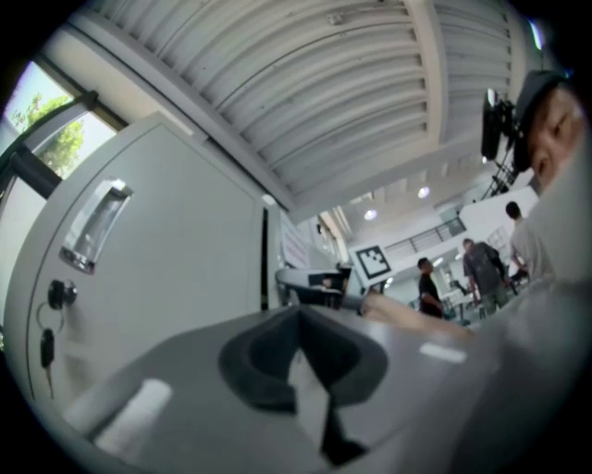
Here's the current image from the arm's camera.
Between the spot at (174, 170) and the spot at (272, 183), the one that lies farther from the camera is the spot at (272, 183).
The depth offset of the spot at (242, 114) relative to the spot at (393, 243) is -196.0in.
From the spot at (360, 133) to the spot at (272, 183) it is 39.8in.
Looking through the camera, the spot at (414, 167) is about 44.9in away.
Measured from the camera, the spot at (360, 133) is 43.8in away.
